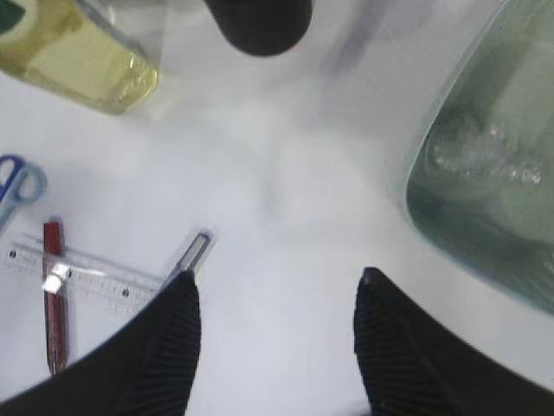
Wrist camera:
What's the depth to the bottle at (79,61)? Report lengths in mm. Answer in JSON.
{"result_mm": 270}
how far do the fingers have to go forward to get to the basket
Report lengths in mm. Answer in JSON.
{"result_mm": 201}
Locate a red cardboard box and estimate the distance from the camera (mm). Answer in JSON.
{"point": null, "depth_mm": null}
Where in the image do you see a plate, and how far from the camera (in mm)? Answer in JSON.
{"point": null, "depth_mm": null}
